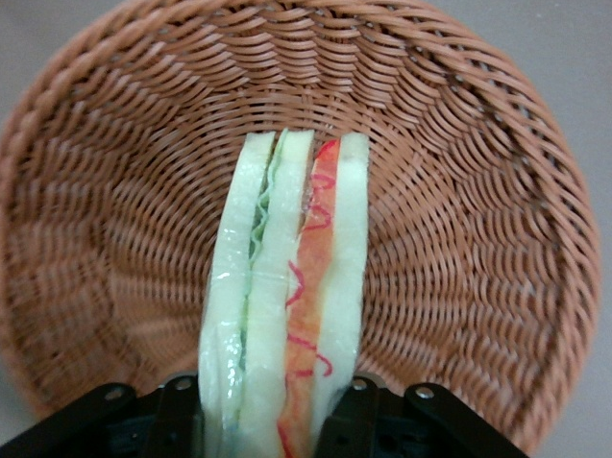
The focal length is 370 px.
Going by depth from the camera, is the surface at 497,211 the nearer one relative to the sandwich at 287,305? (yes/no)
no
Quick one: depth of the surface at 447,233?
The camera is 20.3 centimetres from the surface at 447,233.
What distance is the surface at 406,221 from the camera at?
I'd say 20.2 centimetres.
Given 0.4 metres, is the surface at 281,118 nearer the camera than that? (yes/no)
yes
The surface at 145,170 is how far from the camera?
Looks like 20.8 centimetres.
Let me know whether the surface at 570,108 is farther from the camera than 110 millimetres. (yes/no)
yes
